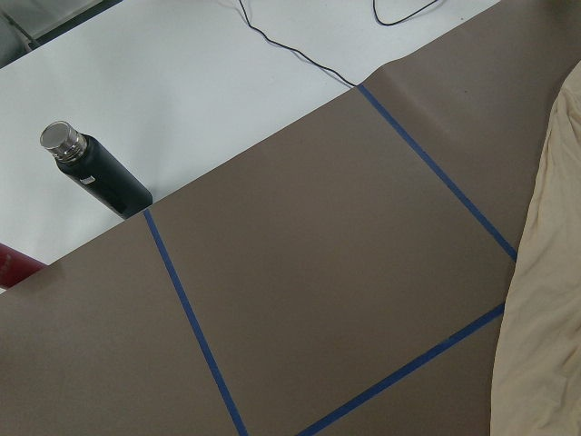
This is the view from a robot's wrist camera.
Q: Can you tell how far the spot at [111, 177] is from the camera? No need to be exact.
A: around 26 inches
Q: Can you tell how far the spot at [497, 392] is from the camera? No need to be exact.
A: around 19 inches
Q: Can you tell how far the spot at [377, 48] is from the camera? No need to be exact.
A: around 34 inches
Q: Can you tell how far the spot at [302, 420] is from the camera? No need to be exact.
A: around 20 inches
